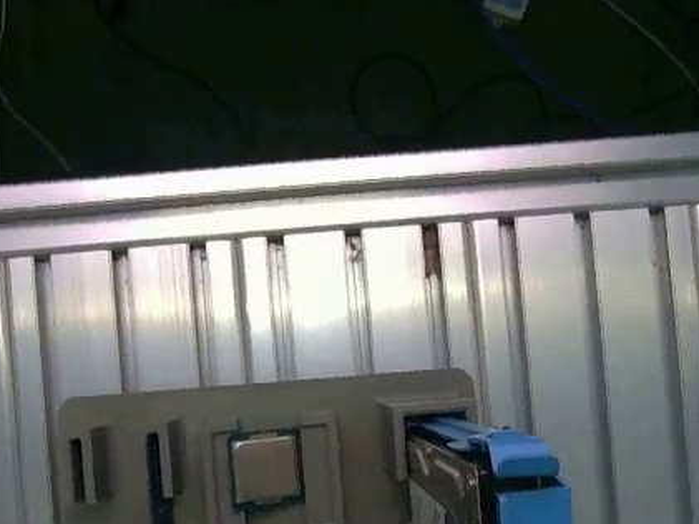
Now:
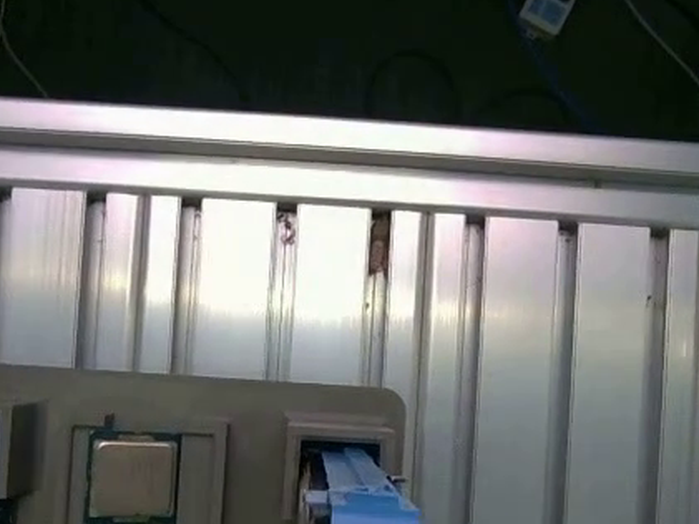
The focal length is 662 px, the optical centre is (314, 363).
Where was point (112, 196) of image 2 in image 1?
[210, 244]
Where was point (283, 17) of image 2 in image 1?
[262, 40]
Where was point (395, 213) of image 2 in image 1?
[441, 225]
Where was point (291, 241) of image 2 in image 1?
[358, 259]
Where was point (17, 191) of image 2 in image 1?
[132, 250]
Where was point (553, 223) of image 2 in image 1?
[569, 215]
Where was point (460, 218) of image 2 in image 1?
[494, 221]
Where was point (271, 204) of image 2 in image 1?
[340, 232]
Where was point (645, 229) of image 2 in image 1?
[643, 209]
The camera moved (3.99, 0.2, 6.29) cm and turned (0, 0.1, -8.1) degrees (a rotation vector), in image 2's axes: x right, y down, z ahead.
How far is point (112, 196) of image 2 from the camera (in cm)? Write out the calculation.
Same point in image 1: (210, 244)
Lens distortion: small
Without the rotation = (210, 244) rotated by (0, -0.1, 8.1) degrees = (227, 230)
Shift in x = 227 - 112 = 115 px
Pixels from centre = 227 - 314 = -87 px
Depth = (focal length · move right - pixels from centre · move ahead) / shift = (662 · 3.99 - (-87) · 6.29) / 115 = (2641.38 - (-547.23)) / 115 = 3188.61 / 115 = 27.7 cm
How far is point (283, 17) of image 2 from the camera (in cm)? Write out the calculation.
Same point in image 1: (262, 40)
Lens distortion: small
Without the rotation = (262, 40) rotated by (0, -0.1, 8.1) degrees = (307, 36)
Shift in x = 307 - 283 = 24 px
Pixels from centre = 307 - 314 = -7 px
Depth = (focal length · move right - pixels from centre · move ahead) / shift = (662 · 3.99 - (-7) · 6.29) / 24 = (2641.38 - (-44.03)) / 24 = 2685.41 / 24 = 111.9 cm
